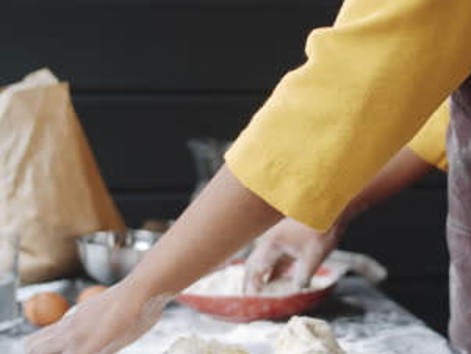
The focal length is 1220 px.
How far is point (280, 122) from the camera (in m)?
1.178
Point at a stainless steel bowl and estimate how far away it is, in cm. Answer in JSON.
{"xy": [113, 252], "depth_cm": 180.5}
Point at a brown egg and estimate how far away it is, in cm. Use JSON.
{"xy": [44, 309], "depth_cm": 162.3}
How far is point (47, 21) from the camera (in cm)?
229.6
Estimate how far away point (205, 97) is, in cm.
240.7
